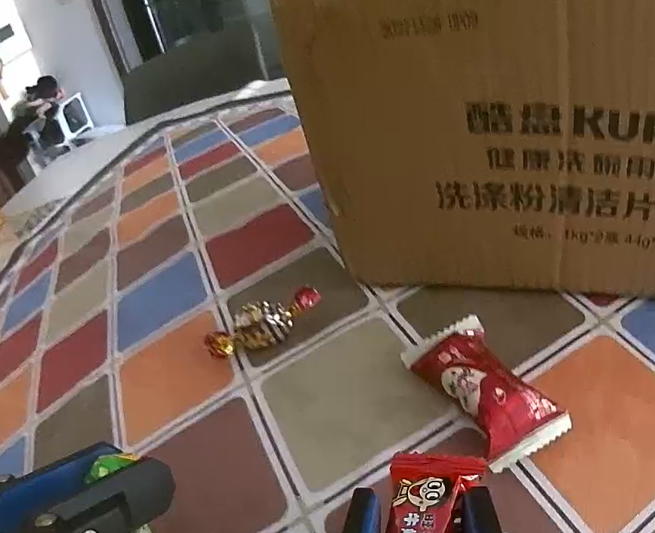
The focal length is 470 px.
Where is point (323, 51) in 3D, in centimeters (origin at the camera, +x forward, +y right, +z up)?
(16.2, -0.5, 8.1)

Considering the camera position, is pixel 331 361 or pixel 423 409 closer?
pixel 423 409

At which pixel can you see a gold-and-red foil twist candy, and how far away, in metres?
(261, 328), 0.219 metres

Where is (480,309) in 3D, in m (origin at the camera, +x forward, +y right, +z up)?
(0.207, 0.070, -0.019)

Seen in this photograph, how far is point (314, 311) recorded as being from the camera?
0.240 meters

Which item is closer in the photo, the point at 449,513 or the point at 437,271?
the point at 449,513

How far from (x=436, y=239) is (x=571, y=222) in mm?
60

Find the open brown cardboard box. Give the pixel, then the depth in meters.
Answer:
[565, 156], 0.154 meters

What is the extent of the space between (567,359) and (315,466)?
11.2 centimetres

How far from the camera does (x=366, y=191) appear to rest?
0.199 metres

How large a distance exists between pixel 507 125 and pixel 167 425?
0.650ft

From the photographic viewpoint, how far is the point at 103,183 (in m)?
0.608

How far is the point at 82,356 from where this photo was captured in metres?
0.284

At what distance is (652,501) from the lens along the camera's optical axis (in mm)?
113

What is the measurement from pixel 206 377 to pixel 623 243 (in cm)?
20.4

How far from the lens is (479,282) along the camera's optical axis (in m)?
0.211

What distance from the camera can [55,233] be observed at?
522 millimetres

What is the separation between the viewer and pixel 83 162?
2.679 feet
